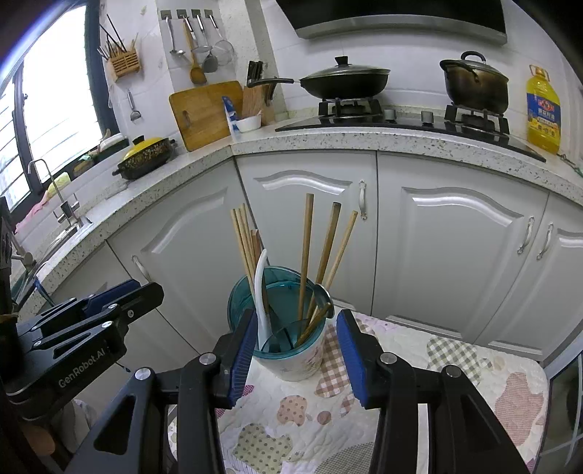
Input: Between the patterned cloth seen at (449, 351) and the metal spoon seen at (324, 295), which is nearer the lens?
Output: Pretty sure it's the metal spoon.
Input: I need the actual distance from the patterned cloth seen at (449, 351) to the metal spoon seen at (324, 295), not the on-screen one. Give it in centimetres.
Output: It's about 24.7 centimetres.
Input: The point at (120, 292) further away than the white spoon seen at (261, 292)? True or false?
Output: False.
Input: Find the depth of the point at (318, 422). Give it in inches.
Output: Depth: 9.8 inches.
